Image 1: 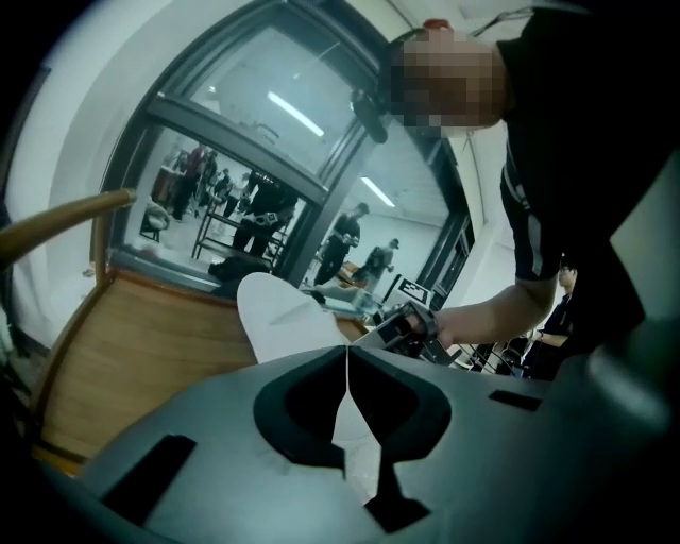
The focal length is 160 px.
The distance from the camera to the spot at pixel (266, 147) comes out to forty-eight centimetres.
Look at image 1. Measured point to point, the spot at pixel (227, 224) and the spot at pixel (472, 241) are three hundred six centimetres apart.
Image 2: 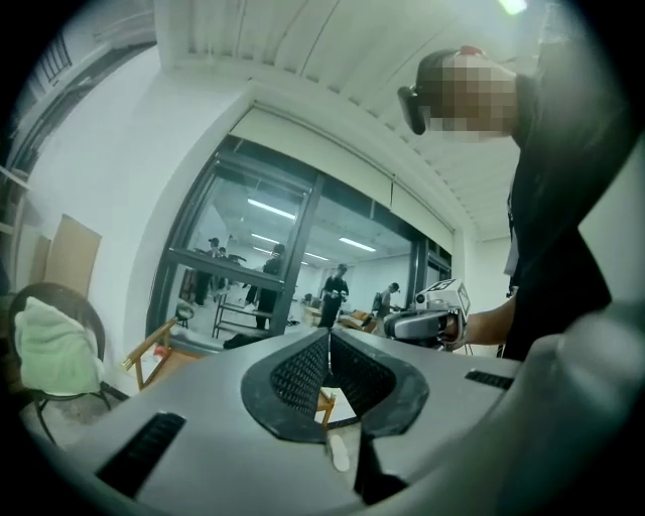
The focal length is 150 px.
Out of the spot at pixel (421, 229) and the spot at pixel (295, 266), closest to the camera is the spot at pixel (295, 266).
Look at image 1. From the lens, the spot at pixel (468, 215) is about one hundred sixty-five centimetres away.
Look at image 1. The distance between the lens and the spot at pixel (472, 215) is one hundred sixty-six centimetres.
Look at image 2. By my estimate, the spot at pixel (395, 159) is one hundred thirty-seven centimetres from the camera.
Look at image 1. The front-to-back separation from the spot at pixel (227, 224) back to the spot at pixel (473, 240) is one hundred forty-three centimetres.
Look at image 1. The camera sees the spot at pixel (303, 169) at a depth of fifty-nine centimetres.
